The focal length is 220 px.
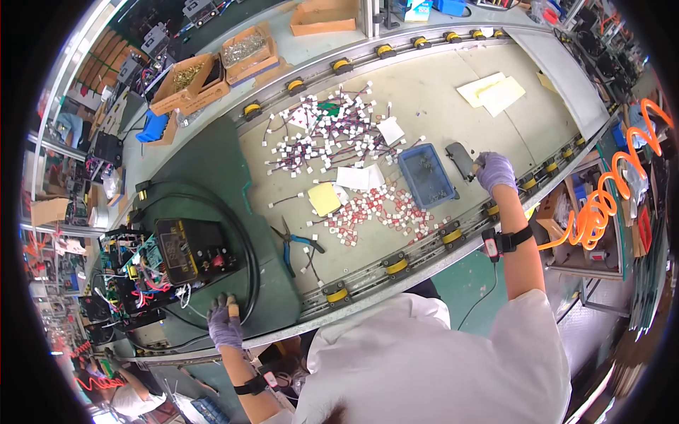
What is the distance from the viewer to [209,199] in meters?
0.472

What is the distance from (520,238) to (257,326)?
59.8 cm

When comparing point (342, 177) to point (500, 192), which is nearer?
point (500, 192)

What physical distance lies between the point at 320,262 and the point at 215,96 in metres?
0.596

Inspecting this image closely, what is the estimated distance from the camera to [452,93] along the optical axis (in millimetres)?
551

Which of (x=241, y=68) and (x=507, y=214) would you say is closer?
(x=507, y=214)

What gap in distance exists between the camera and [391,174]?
0.534 metres

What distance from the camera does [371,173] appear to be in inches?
20.90

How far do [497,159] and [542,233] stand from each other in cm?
133.1

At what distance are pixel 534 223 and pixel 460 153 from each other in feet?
3.920

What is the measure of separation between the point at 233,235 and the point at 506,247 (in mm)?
583

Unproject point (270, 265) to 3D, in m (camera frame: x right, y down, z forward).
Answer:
(-0.181, 0.120, 0.454)

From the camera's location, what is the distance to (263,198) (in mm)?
556

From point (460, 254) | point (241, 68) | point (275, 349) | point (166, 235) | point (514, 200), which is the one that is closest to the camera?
point (166, 235)

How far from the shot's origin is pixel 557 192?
943mm

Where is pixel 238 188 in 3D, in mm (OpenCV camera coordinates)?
(-272, -55, 472)

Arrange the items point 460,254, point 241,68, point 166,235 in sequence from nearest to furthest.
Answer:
1. point 166,235
2. point 460,254
3. point 241,68

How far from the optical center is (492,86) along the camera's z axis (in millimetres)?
550

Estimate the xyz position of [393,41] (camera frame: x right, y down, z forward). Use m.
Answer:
(0.135, -0.548, 0.533)

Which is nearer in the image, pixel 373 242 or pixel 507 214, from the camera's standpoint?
pixel 507 214

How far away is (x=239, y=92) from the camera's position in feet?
1.718

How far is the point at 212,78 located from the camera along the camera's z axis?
516 mm

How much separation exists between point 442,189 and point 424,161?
8.4 cm
